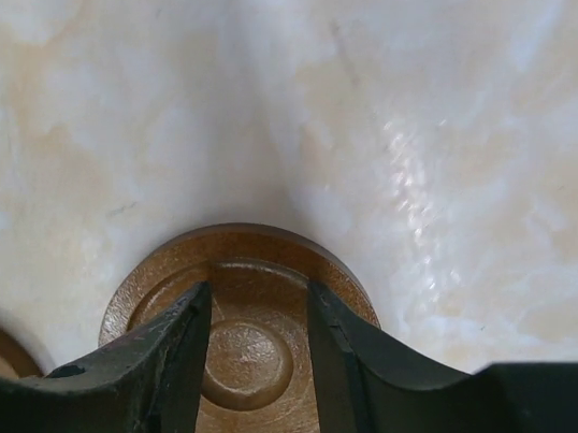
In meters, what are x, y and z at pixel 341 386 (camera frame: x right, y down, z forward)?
(0.011, 0.035, 0.086)

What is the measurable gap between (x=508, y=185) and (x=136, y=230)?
0.441 ft

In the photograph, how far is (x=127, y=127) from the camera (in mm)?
146

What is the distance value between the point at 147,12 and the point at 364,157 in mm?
86

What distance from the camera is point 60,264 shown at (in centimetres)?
15.8

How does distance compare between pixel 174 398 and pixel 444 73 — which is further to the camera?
pixel 444 73

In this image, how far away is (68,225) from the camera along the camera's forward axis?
0.506ft

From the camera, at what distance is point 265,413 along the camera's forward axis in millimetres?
159

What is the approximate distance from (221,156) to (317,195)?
0.119 feet

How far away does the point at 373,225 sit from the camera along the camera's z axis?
15.4cm

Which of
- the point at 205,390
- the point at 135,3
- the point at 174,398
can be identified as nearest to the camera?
the point at 174,398

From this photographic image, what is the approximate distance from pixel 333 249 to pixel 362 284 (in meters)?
0.018

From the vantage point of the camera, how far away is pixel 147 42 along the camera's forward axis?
0.456ft

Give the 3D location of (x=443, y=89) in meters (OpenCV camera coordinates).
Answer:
(0.051, -0.042, 0.143)

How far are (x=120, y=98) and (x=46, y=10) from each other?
3.6 cm

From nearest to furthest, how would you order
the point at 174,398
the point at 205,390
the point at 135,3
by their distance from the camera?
the point at 174,398 → the point at 135,3 → the point at 205,390

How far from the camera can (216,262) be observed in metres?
0.148

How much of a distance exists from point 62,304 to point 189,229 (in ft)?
0.204

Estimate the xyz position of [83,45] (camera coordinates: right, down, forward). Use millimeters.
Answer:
(-69, -57, 139)

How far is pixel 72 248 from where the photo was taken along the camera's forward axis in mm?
156

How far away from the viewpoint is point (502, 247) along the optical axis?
0.156 m
